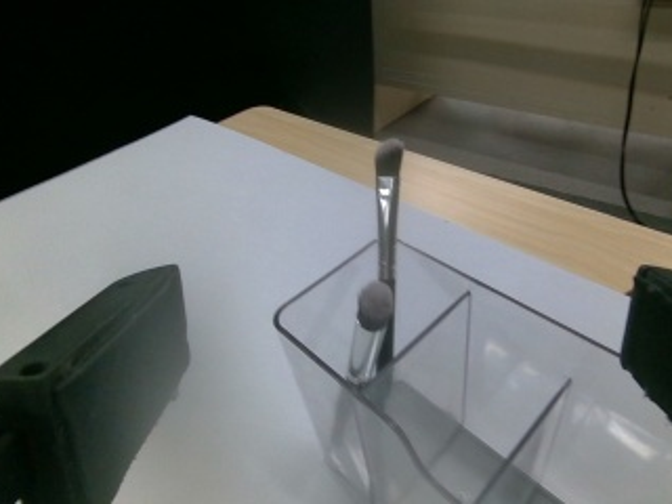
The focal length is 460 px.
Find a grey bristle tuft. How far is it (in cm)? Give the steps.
Pixel: (376, 297)
Endpoints: (375, 282), (375, 328)
Span in the image = 328 - 282 = 46 px
Actual span: about 1.1 cm
Depth = focal length * actual span / span in the image = 460 * 1.1 / 46 = 11.0 cm
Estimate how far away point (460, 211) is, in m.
0.396
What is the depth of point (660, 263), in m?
0.321
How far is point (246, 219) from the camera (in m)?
0.385
